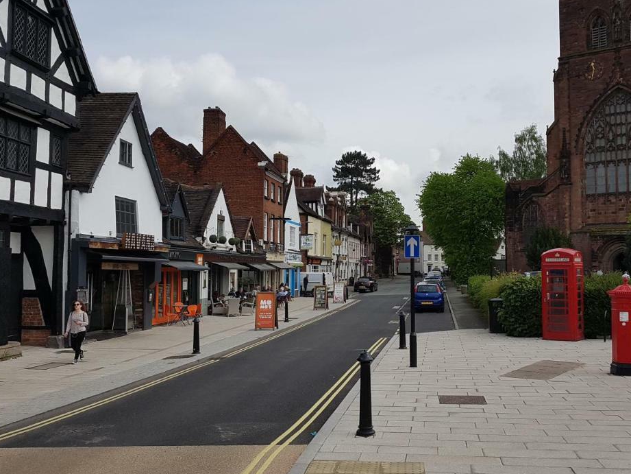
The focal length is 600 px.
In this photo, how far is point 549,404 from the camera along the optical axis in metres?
9.50

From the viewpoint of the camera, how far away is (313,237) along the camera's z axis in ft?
170

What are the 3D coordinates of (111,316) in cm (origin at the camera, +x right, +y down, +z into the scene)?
(-771, 301, 2332)

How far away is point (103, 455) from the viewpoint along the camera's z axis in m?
7.64

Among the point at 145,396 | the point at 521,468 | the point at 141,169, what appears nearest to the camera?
the point at 521,468

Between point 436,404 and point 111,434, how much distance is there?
495cm

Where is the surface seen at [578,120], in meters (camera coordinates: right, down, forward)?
(22.25, -9.85, 49.45)

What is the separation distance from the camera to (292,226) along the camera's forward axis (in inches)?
1978

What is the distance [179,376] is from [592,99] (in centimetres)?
4644

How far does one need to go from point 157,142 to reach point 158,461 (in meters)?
38.7

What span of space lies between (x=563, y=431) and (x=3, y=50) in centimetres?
1613

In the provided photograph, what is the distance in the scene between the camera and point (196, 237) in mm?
31872

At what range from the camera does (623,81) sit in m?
47.6

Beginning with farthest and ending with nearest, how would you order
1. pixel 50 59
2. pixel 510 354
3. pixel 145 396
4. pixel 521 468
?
pixel 50 59, pixel 510 354, pixel 145 396, pixel 521 468

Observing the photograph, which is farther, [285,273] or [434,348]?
[285,273]

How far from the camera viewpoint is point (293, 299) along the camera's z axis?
46734 mm

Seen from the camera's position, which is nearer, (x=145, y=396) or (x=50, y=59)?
(x=145, y=396)

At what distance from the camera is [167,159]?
4379cm

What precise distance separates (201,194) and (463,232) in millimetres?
35494

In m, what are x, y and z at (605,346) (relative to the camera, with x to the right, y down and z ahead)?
(8.03, 3.01, 16.20)

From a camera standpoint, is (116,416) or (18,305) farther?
(18,305)

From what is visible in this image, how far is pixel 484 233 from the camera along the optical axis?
6177 cm

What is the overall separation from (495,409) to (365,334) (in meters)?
12.5
